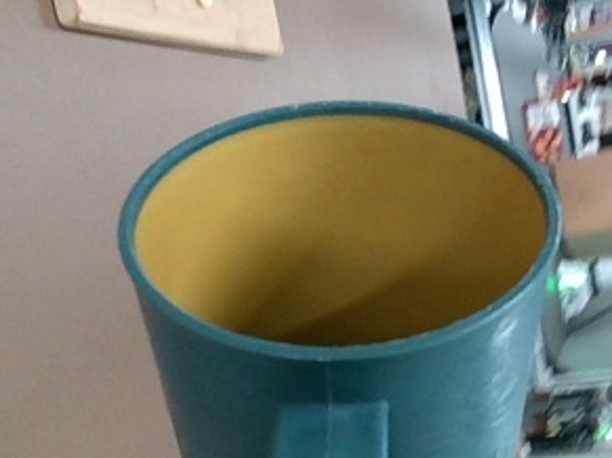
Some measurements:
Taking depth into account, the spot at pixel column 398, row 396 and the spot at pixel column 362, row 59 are 1058 millimetres apart.
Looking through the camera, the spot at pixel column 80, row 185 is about 543 millimetres away.
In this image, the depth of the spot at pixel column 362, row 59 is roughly 1154 millimetres.
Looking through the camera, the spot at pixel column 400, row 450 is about 138 millimetres away.
